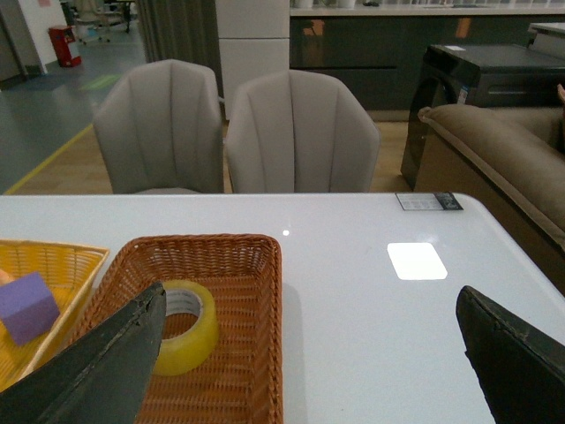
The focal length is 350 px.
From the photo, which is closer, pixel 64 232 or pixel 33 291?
pixel 33 291

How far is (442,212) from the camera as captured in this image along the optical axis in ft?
2.58

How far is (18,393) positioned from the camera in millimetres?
61

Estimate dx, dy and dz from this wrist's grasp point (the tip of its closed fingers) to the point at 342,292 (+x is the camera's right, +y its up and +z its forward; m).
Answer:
(0.087, -0.100, 0.464)

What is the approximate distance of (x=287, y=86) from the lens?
1026mm

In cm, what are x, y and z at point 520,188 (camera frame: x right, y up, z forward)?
(72.0, 8.4, 105.6)

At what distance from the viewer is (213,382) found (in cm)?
42.1

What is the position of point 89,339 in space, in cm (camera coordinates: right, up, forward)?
(-4.1, -2.6, 7.4)

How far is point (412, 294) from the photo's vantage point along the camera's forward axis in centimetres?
57.0

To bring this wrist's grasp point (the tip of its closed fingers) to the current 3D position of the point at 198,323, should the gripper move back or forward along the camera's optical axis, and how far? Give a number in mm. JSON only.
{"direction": "forward", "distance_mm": 333}

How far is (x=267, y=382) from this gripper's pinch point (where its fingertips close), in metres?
0.32

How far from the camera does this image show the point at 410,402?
41.9cm

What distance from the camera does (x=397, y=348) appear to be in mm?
482

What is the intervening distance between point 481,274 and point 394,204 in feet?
0.83

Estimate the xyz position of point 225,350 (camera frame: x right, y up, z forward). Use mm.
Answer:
(-75, -175, 458)

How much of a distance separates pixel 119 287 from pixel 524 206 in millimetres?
1095

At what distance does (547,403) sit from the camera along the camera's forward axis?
0.228 ft

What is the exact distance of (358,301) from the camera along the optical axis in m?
0.55

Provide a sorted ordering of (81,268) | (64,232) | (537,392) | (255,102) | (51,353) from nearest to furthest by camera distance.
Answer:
(537,392), (51,353), (81,268), (64,232), (255,102)

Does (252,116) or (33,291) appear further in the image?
(252,116)

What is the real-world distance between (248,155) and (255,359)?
690 mm

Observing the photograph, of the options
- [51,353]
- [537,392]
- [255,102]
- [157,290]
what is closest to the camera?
[537,392]

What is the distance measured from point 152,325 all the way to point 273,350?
1.088 ft

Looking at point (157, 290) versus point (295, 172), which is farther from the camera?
point (295, 172)

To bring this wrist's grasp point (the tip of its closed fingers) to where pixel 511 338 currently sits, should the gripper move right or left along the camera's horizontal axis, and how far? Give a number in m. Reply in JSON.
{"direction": "right", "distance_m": 0.043}

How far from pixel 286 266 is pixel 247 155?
1.648 ft

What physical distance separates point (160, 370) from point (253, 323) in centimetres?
13.4
